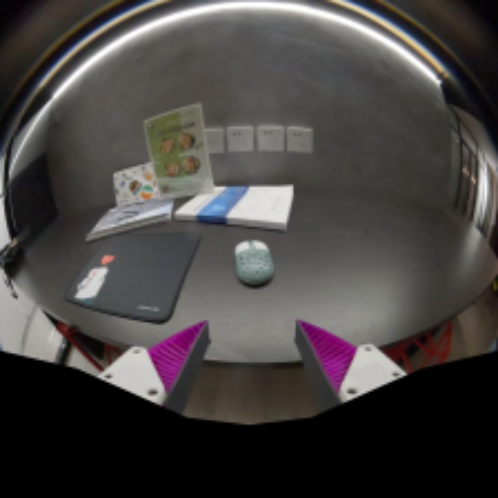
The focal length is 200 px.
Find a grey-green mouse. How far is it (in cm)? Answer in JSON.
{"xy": [254, 263], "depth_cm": 31.0}
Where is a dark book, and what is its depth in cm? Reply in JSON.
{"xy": [127, 218], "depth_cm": 52.3}
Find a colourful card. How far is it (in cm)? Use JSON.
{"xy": [178, 150], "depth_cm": 54.4}
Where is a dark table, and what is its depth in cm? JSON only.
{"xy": [334, 279], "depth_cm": 31.0}
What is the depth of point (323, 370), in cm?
7.9
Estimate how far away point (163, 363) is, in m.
0.089
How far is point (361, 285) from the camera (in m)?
0.291
